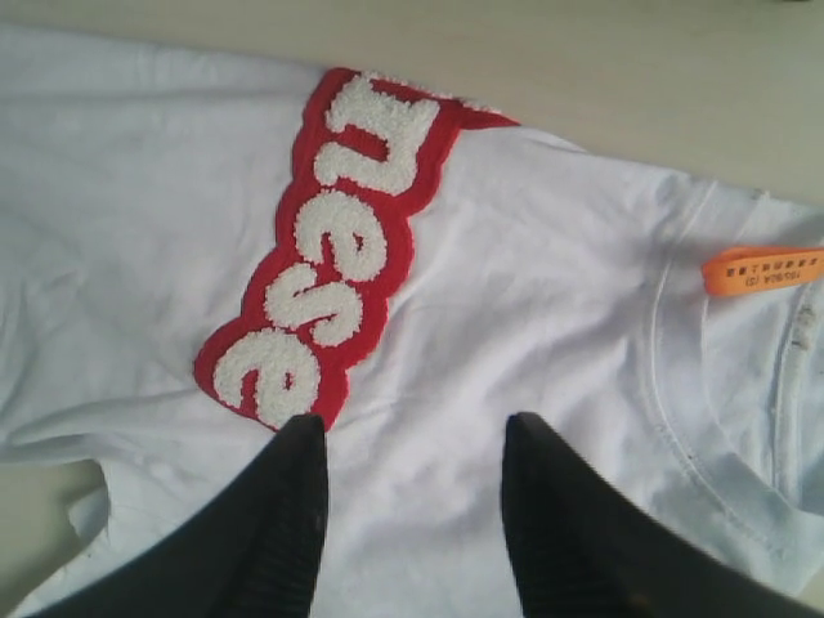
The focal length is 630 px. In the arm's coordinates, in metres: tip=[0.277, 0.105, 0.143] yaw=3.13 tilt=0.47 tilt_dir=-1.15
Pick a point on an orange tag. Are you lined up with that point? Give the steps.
Orange tag: pixel (737, 271)
Going straight down, the gripper lands at: (477, 389)
Error right in the image: about 0.094 m
Error up in the image: about 0.048 m
Image right, in the arm's axes = (cos(yaw), sin(yaw)) = (cos(3.13), sin(3.13)) = (-1.000, 0.012)
Image up, in the arm's axes = (-sin(yaw), cos(yaw)) = (-0.012, -1.000)
Move = error right * image right + error up * image up = 0.094 * (-1.000, 0.012) + 0.048 * (-0.012, -1.000) = (-0.095, -0.047) m
Target = tip + move = (0.277, 0.105) + (-0.095, -0.047) = (0.182, 0.058) m
Distance to move = sqrt((-0.095)^2 + (-0.047)^2) = 0.106 m
Lined up (within 0.02 m)? 0.106 >= 0.02, so no
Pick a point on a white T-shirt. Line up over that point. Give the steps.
White T-shirt: pixel (516, 276)
Going straight down, the gripper lands at: (477, 389)
Error right in the image: about 0.015 m
Error up in the image: about 0.046 m
Image right, in the arm's axes = (cos(yaw), sin(yaw)) = (cos(3.13), sin(3.13)) = (-1.000, 0.012)
Image up, in the arm's axes = (-sin(yaw), cos(yaw)) = (-0.012, -1.000)
Move = error right * image right + error up * image up = 0.015 * (-1.000, 0.012) + 0.046 * (-0.012, -1.000) = (-0.016, -0.046) m
Target = tip + move = (0.277, 0.105) + (-0.016, -0.046) = (0.261, 0.059) m
Distance to move = sqrt((-0.016)^2 + (-0.046)^2) = 0.049 m
Lined up before moving (within 0.02 m)? 0.049 >= 0.02, so no
